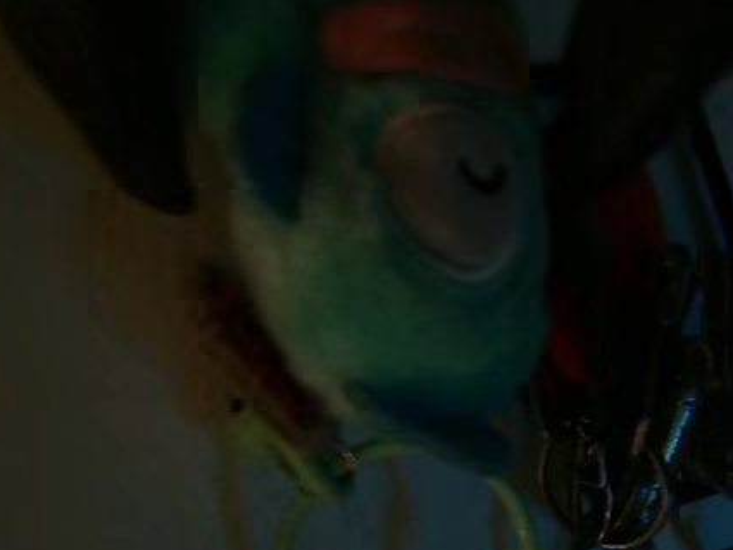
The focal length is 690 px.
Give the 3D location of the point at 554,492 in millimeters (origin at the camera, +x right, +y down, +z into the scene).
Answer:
(29, 33, 106)

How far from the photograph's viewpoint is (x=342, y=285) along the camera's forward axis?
0.248 feet

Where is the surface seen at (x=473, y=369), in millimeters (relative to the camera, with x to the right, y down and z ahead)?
(12, 11, 82)

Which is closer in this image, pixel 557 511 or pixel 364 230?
pixel 364 230

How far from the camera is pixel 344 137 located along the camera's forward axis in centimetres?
7.4

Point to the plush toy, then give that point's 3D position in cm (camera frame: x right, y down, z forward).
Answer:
[395, 238], at (0.3, -0.4, 7.3)

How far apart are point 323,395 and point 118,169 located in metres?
0.039

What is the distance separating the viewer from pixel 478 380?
0.083 m

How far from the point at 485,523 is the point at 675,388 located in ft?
0.117

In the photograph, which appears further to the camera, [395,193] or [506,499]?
[506,499]

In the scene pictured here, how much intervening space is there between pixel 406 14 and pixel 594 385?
0.061 metres

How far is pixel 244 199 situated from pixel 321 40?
2.0 centimetres

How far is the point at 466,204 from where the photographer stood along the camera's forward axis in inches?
2.91

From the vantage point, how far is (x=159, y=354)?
100 mm

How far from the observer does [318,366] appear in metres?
0.084

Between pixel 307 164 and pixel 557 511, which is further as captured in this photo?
pixel 557 511

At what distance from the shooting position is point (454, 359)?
7.9 centimetres

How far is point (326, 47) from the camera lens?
3.02 inches
